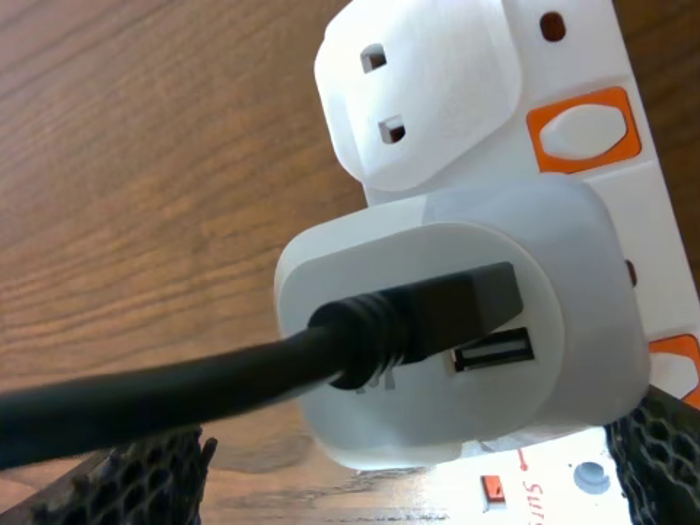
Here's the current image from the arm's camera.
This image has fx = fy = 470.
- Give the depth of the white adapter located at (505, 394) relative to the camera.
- 73mm or so.
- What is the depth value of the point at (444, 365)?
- It's about 77mm away.
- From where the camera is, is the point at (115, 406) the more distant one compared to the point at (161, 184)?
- No
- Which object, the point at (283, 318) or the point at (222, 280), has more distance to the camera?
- It's the point at (222, 280).
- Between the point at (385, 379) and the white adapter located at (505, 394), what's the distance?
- ~20mm
